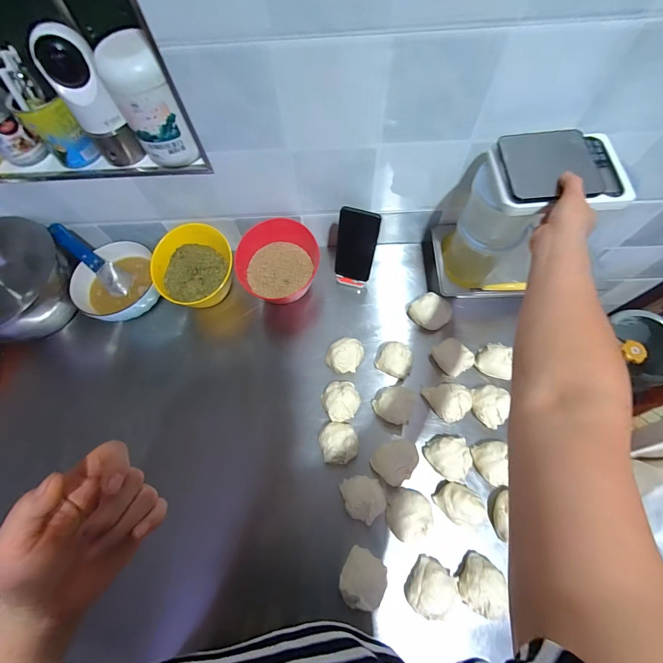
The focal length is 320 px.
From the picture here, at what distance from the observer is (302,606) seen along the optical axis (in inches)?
22.16

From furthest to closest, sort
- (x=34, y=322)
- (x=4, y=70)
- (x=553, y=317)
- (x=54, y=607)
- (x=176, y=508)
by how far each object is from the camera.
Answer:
(x=176, y=508) > (x=34, y=322) > (x=4, y=70) > (x=553, y=317) > (x=54, y=607)

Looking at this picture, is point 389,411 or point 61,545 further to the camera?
point 389,411

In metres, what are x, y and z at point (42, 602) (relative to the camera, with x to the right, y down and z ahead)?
(-0.193, 0.181, 0.214)

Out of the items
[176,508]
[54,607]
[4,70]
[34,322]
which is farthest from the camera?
[176,508]

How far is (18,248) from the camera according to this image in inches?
24.62

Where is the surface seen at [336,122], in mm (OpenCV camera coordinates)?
(8, -315, 483)

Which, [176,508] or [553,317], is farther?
[176,508]

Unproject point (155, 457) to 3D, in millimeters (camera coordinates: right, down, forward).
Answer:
(-369, 264, 673)

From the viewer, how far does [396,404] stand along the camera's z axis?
566 mm

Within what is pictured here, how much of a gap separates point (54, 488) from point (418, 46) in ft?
1.900

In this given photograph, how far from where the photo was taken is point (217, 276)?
2.218 ft

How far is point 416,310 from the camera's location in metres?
0.648

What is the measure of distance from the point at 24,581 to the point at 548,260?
54.2 cm

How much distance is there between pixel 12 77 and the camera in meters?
0.502

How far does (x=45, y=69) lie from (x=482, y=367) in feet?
2.727

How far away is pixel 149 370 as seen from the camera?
2.204ft

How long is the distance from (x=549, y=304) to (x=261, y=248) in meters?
0.513

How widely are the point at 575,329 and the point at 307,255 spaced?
1.573 feet

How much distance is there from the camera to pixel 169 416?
0.681 m

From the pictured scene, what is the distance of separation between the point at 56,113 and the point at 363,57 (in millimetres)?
486

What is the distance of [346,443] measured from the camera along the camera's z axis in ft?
1.800

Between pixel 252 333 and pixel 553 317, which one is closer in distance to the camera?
pixel 553 317
